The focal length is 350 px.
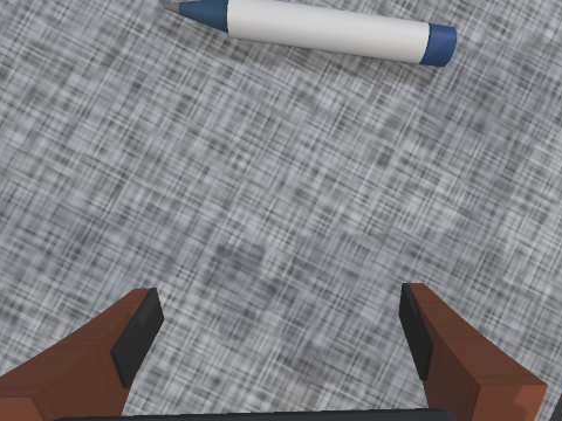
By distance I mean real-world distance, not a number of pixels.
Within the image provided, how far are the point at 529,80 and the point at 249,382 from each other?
19.5 cm

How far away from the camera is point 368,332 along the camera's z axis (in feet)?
0.520

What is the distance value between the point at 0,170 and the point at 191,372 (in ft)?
0.405

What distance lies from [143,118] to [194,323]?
0.096 meters

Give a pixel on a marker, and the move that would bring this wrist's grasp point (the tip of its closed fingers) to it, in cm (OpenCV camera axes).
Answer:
(324,29), offset (1.9, -10.6, 3.3)

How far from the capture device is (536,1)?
0.160 meters

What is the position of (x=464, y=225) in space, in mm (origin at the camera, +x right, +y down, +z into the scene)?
(87, 7, 158)

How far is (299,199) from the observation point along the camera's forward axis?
162mm

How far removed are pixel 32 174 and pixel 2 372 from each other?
8.7 centimetres

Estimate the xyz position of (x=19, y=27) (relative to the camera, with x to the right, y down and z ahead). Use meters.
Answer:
(-0.116, -0.082, 0.170)

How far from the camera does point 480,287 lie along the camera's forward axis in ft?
0.514

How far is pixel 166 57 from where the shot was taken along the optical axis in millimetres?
167

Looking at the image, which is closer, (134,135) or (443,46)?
(443,46)

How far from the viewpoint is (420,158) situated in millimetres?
160

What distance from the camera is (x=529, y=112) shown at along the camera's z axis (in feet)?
0.519

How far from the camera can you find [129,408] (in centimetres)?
16.3
